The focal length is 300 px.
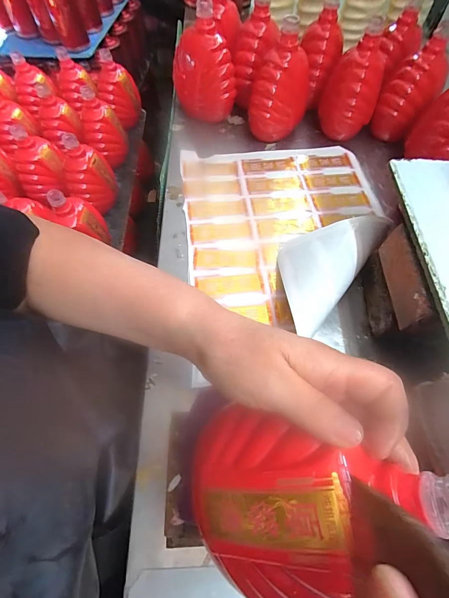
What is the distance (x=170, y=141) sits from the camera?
0.58 meters

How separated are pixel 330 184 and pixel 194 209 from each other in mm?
246

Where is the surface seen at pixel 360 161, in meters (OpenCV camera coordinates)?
(0.256, -0.259, 0.562)

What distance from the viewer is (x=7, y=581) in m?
0.15

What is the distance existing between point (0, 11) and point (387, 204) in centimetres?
126.4

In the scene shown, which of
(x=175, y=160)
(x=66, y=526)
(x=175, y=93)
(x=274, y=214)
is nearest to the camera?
(x=66, y=526)

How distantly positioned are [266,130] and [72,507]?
61.2 cm

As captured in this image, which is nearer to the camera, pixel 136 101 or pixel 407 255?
pixel 407 255

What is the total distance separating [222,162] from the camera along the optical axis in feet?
1.86

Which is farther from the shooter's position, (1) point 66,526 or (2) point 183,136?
(2) point 183,136

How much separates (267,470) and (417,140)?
0.57 meters

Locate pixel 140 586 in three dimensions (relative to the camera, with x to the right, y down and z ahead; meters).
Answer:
(-0.076, 0.263, 0.274)

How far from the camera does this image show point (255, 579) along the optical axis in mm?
174

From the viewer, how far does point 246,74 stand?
1.884 feet

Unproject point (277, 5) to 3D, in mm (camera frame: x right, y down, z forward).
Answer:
(110, -610, 622)

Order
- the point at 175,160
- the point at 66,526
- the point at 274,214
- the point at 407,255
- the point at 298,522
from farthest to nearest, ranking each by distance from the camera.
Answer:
1. the point at 175,160
2. the point at 274,214
3. the point at 407,255
4. the point at 66,526
5. the point at 298,522

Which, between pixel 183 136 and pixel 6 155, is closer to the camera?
pixel 183 136

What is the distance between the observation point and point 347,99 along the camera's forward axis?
0.52 meters

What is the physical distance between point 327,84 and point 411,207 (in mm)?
353

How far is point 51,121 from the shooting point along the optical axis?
2.305 ft

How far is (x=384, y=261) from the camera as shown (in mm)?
364

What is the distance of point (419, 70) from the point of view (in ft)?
1.63

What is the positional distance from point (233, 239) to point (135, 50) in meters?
1.19
